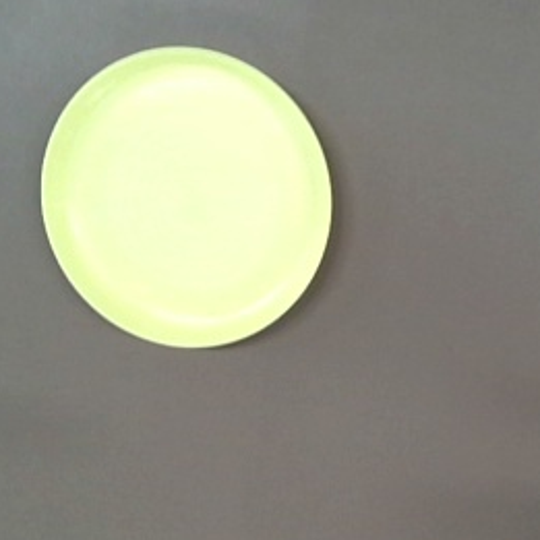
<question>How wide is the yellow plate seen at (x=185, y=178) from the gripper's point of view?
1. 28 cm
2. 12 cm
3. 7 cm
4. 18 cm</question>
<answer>4.</answer>
